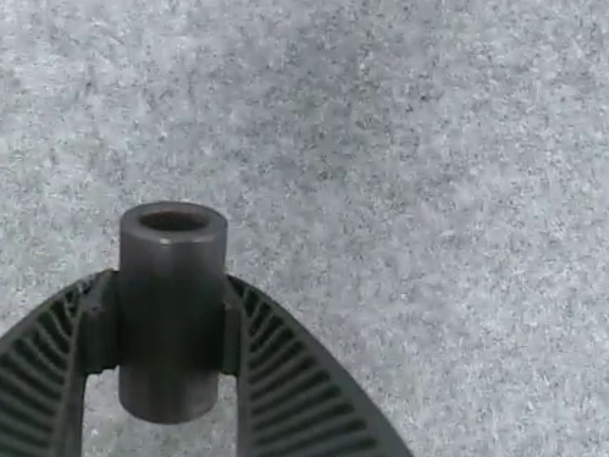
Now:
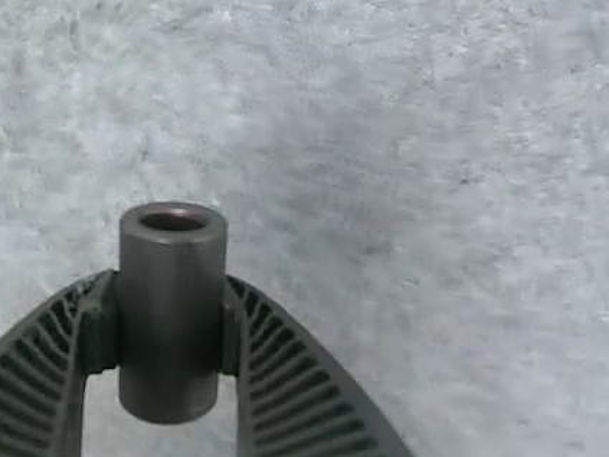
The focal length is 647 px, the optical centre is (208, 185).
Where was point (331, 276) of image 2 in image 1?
[285, 206]
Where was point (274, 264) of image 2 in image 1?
[227, 197]
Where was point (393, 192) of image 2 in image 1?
[350, 115]
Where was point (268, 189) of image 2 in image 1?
[220, 118]
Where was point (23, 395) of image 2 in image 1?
on the gripper
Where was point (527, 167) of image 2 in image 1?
[492, 80]
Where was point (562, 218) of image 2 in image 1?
[523, 133]
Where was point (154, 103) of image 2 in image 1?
[95, 27]
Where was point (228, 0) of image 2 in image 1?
out of view
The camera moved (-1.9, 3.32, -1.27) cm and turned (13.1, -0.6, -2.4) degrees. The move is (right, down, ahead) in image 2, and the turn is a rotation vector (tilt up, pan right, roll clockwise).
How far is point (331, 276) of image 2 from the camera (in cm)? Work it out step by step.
Match in image 1: (285, 206)
Lens distortion: small
With the camera's turn undone = (285, 206) rotated by (-13.1, 0.6, 2.4) degrees = (291, 361)
Parallax in y = 361 - 276 = 85 px
Pixels from centre = 361 - 185 = 176 px
Depth = (focal length × move down - pixels from centre × move ahead) / parallax = (647 × 3.32 - 176 × (-1.27)) / 85 = (2148.04 - (-223.52)) / 85 = 2371.56 / 85 = 27.9 cm
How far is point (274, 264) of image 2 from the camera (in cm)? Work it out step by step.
Match in image 1: (227, 197)
Lens distortion: small
With the camera's turn undone = (227, 197) rotated by (-13.1, 0.6, 2.4) degrees = (231, 349)
Parallax in y = 349 - 264 = 85 px
Pixels from centre = 349 - 185 = 164 px
Depth = (focal length × move down - pixels from centre × move ahead) / parallax = (647 × 3.32 - 164 × (-1.27)) / 85 = (2148.04 - (-208.28)) / 85 = 2356.32 / 85 = 27.7 cm
